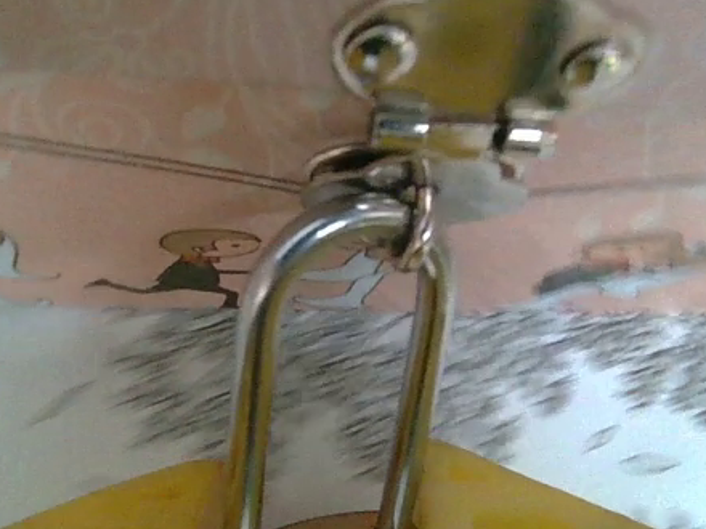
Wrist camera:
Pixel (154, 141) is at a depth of 6.5 cm.
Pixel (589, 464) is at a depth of 11.5 cm.
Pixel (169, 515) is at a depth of 7.1 cm.
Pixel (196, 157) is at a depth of 6.8 cm.
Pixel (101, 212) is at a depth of 7.6 cm.
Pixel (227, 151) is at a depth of 6.7 cm.
